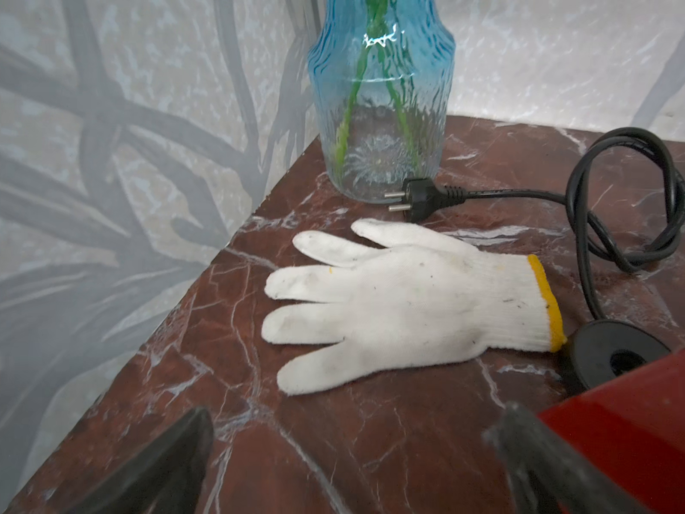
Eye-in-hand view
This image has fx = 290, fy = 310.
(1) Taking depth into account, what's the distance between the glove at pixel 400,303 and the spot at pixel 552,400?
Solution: roughly 10.6cm
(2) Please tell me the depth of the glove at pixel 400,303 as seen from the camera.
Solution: 21.0cm from the camera.
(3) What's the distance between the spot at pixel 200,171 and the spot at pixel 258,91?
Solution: Looks like 11.6cm.
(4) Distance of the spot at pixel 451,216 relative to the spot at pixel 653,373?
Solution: About 18.9cm.
